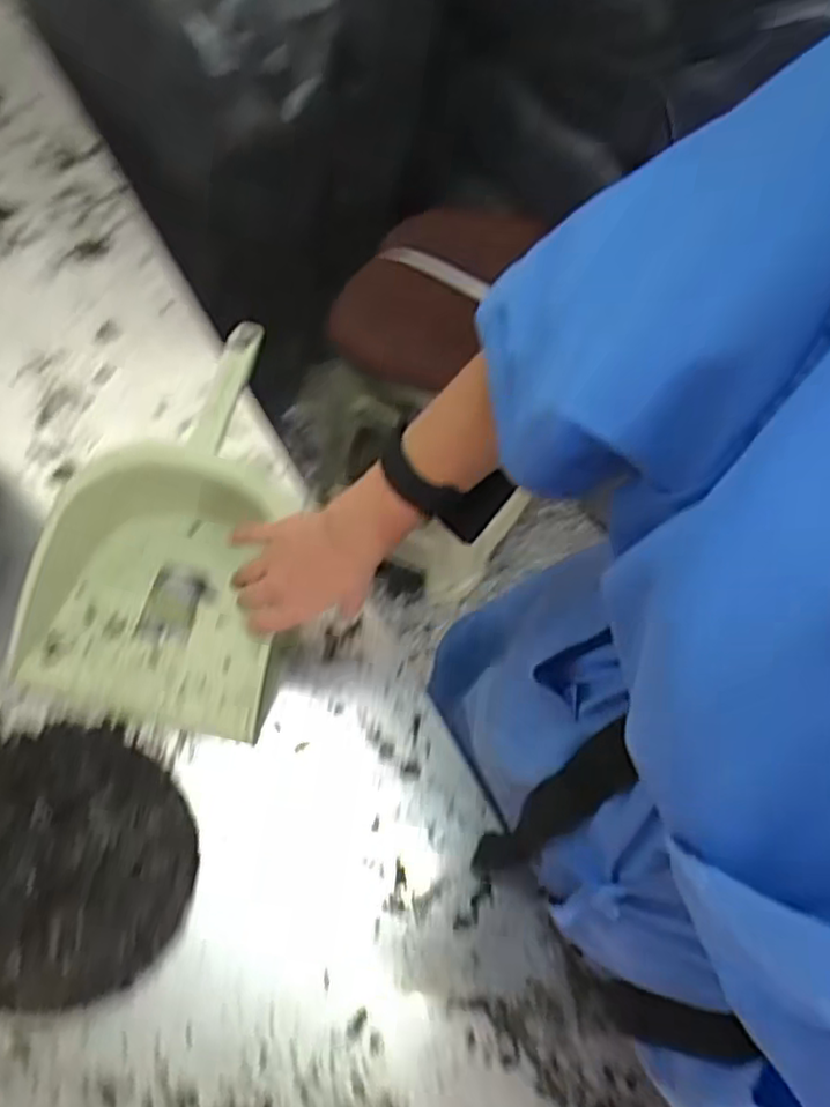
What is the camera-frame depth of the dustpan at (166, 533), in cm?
70.4
